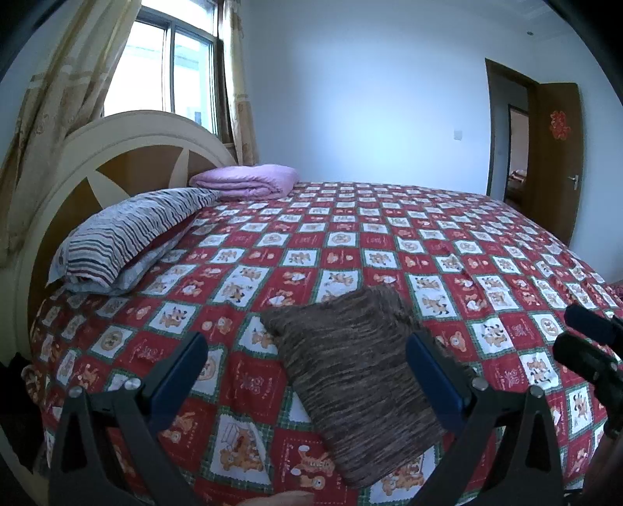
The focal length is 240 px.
[INFO] depth of the point at (388, 411): 20.8 centimeters
[INFO] the point at (291, 173) camera depth: 131.1 centimeters
[INFO] the point at (316, 424) ↔ the point at (259, 316) distance: 21.8 centimeters
[INFO] lens-to-point at (219, 123) distance: 156.0 centimeters
[INFO] range to the point at (316, 424): 20.1 centimeters
